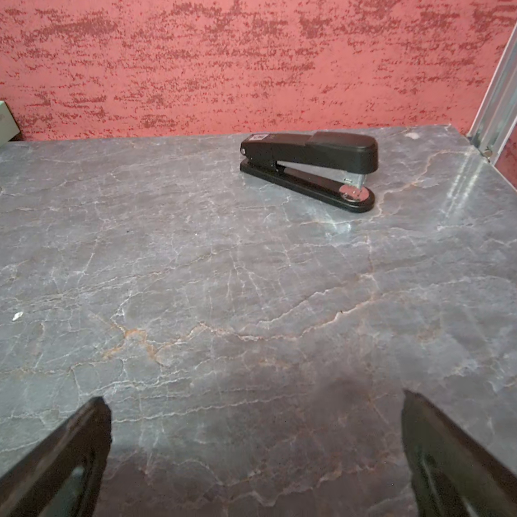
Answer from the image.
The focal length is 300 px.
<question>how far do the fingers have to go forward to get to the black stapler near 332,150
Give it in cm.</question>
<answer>22.0 cm</answer>
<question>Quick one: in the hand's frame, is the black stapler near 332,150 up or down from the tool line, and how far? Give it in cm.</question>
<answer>up by 3.2 cm</answer>
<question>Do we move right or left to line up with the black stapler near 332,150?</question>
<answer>right</answer>
